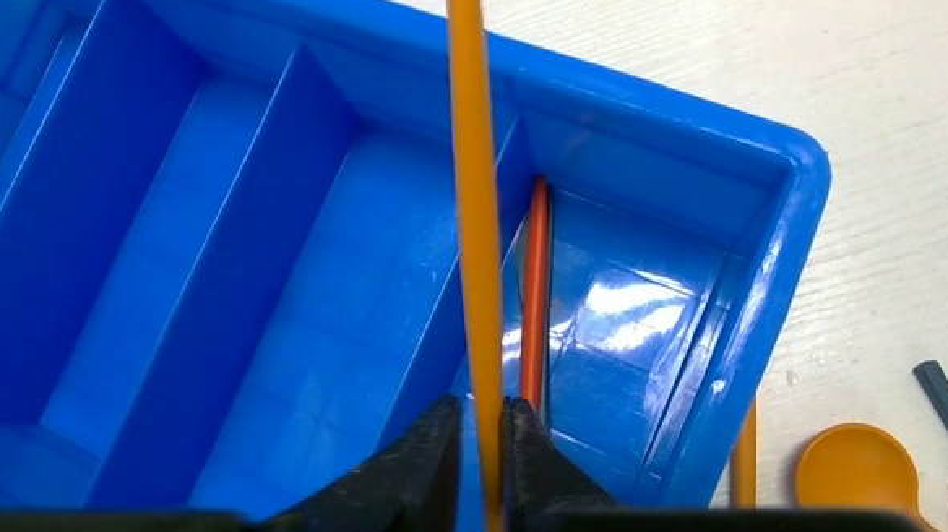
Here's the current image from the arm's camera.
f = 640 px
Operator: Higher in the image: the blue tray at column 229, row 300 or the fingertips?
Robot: The blue tray at column 229, row 300.
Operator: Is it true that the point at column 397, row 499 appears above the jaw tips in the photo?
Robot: No.
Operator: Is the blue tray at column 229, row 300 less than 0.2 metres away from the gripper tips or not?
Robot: Yes.
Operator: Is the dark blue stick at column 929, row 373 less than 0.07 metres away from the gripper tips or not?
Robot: No.
